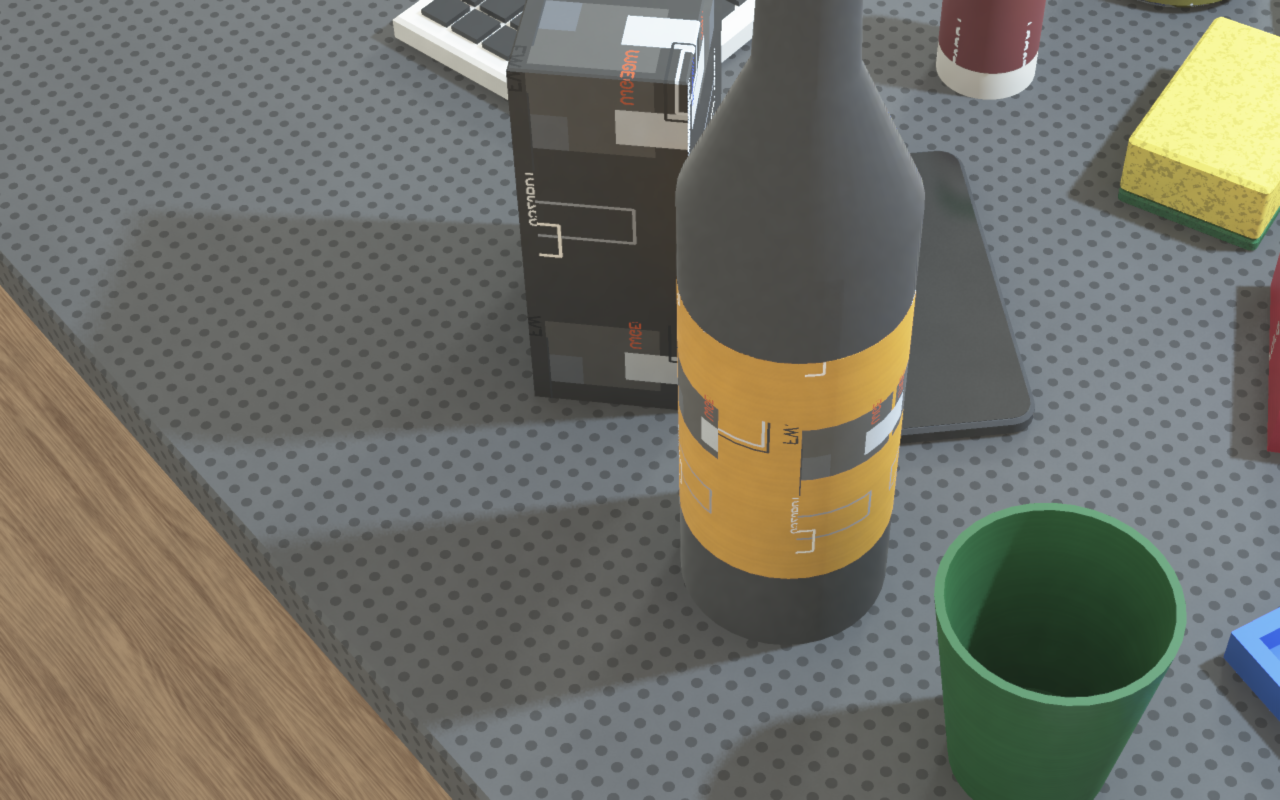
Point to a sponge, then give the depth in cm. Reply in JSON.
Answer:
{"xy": [1213, 139], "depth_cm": 89.1}

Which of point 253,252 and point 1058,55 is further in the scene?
point 1058,55

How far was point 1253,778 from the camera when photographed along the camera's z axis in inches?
28.81

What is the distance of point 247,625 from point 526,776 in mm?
1245

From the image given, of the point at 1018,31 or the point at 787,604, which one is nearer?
the point at 787,604

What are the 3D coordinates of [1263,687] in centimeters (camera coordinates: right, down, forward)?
(21.6, 10.0, 74.7)

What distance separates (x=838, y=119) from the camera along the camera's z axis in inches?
24.12

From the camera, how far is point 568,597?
788 millimetres

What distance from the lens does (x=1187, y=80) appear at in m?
0.92

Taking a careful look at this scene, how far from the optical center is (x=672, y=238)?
77.5cm

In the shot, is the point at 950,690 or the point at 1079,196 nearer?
the point at 950,690

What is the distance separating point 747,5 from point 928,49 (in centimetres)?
8.5

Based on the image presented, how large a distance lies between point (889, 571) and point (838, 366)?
0.15 meters

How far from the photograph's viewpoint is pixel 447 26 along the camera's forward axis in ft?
3.23

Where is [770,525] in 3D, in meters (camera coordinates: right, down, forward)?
(0.044, 0.042, 0.721)

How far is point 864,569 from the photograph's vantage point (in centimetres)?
75.6

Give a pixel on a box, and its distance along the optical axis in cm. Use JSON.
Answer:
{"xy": [607, 185], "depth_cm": 76.0}

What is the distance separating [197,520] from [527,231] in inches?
51.41

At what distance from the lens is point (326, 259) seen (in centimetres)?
90.6
